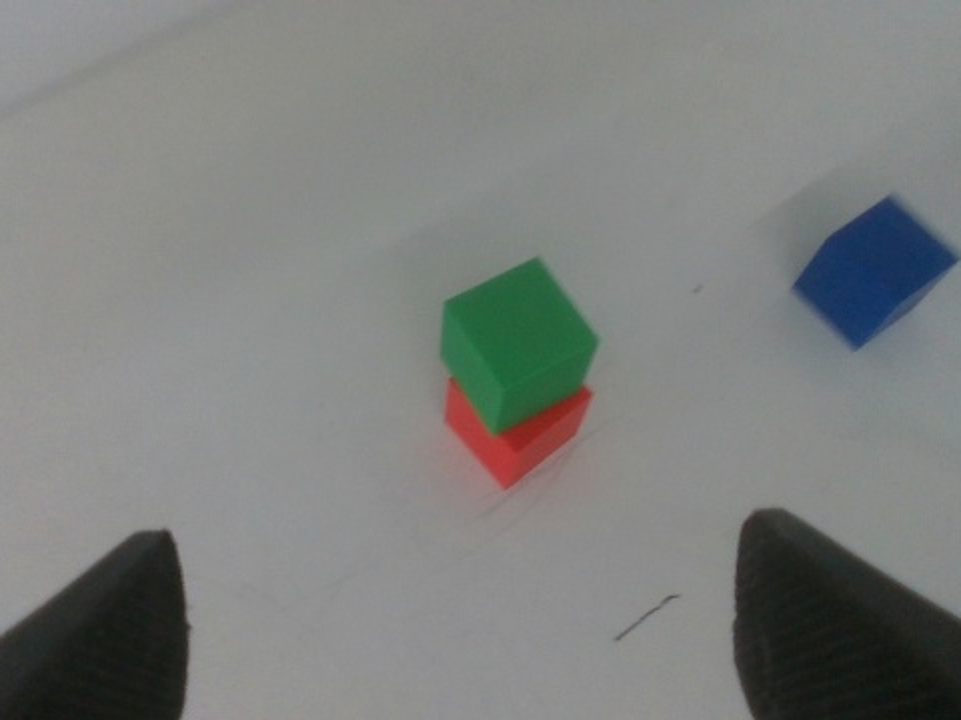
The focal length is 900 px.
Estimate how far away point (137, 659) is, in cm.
10.1
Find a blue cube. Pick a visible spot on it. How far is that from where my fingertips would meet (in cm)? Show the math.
Where the fingertips would meet: at (476, 582), depth ≈ 11.9 cm
Blue cube: at (875, 267), depth ≈ 45.4 cm
Forward = object depth - fingertip depth = 45.4 - 11.9 = 33.5 cm
Right of the fingertips ≈ 20.9 cm
Down from the fingertips ≈ -7.7 cm
Distance = sqrt(forward^2 + right^2 + down^2) = sqrt(33.5^2 + 20.9^2 + (-7.7)^2) = 40.2 cm
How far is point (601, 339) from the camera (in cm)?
50.9
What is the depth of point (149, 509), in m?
0.460
